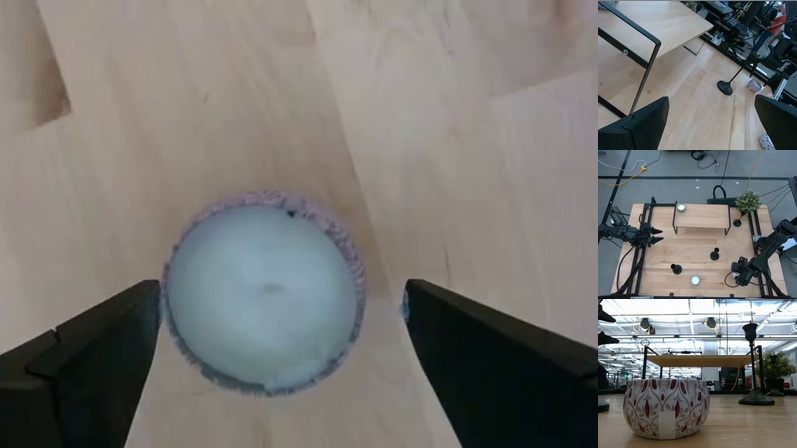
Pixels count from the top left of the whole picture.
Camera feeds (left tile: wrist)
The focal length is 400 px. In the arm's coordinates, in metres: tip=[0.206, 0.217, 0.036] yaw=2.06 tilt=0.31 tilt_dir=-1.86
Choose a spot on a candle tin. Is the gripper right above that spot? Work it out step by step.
Candle tin: at (264, 292)
Spot straight below the gripper: (285, 286)
Error right in the picture ≈ -0.006 m
Error up in the picture ≈ -0.003 m
Picture right, in the arm's axes = (cos(yaw), sin(yaw)) = (cos(2.06), sin(2.06)) = (-0.470, 0.883)
Picture up, in the arm's axes = (-sin(yaw), cos(yaw)) = (-0.883, -0.470)
Move = error right × picture right + error up × picture up = -0.006 × (-0.470, 0.883) + (-0.003) × (-0.883, -0.470) = (0.005, -0.004) m
New position = tip + move = (0.206, 0.217) + (0.005, -0.004) = (0.211, 0.213) m
Distance to move = √(0.005² + (-0.004)²) = 0.006 m
Lined up (within 0.02 m)? 0.006 < 0.02, so yes
